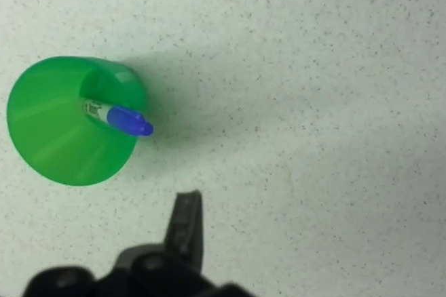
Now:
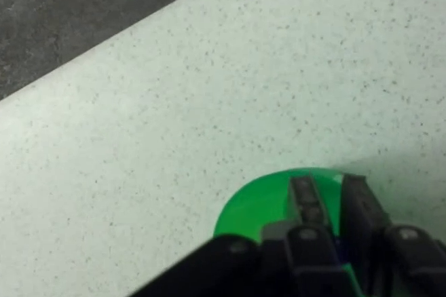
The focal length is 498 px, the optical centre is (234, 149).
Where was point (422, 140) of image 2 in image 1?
[199, 85]
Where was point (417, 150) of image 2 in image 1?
[195, 92]
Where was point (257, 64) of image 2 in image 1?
[77, 8]
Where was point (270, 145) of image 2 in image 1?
hidden
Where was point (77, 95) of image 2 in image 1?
out of view
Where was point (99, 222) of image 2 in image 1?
out of view
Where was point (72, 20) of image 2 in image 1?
out of view
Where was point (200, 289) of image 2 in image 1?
on the gripper
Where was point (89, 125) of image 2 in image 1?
out of view
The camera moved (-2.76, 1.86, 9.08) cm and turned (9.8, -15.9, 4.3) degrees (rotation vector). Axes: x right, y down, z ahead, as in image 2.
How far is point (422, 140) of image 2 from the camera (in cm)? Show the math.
Same point in image 1: (199, 85)
Lens distortion: small
With the camera's turn undone = (199, 85) rotated by (-9.8, 15.9, -4.3) degrees = (337, 168)
Disparity in x = 337 - 422 = -85 px
Pixels from centre = 337 - 234 = 103 px
Depth = (focal length × move right - pixels from centre × move ahead) / disparity = (498 × (-2.76) - 103 × 9.08) / (-85) = (-1374.48 - 935.24) / (-85) = -2309.72 / (-85) = 27.2 cm
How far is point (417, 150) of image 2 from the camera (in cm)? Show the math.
Same point in image 1: (195, 92)
Lens distortion: small
With the camera's turn undone = (195, 92) rotated by (-9.8, 15.9, -4.3) degrees = (334, 176)
Disparity in x = 334 - 417 = -83 px
Pixels from centre = 334 - 234 = 100 px
Depth = (focal length × move right - pixels from centre × move ahead) / disparity = (498 × (-2.76) - 100 × 9.08) / (-83) = (-1374.48 - 908) / (-83) = -2282.48 / (-83) = 27.5 cm
